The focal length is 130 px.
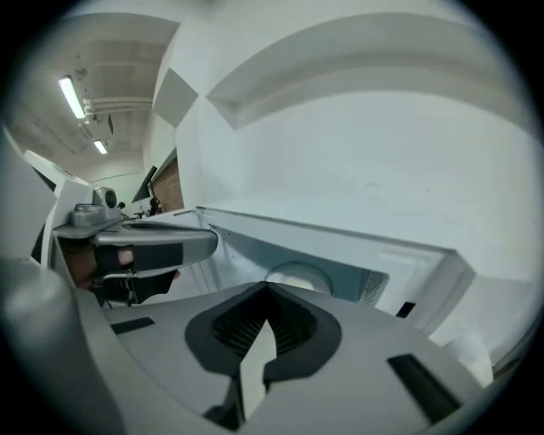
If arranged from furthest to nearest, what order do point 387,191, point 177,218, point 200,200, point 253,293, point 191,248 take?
1. point 200,200
2. point 387,191
3. point 177,218
4. point 191,248
5. point 253,293

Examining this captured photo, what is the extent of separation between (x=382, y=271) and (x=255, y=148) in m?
0.600

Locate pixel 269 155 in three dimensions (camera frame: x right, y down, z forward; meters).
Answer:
(-0.009, -0.260, 0.502)

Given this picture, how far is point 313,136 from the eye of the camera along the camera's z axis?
380 mm

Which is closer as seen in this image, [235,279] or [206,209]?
[206,209]

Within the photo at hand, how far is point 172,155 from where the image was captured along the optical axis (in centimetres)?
101.2

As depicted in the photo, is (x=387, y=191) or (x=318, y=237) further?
(x=387, y=191)

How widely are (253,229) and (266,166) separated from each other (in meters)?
0.438

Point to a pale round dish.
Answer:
[297,273]

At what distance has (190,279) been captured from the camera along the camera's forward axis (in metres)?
0.235

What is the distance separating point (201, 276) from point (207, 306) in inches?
9.54

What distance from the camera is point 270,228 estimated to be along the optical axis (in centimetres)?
14.0

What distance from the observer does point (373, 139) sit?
277mm

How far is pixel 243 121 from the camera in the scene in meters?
0.534

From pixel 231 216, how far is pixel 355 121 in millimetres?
431

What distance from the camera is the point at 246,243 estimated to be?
1.140ft

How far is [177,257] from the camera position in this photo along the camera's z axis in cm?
8.9

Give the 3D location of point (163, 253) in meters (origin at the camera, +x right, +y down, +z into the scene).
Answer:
(-0.082, 0.027, 0.079)
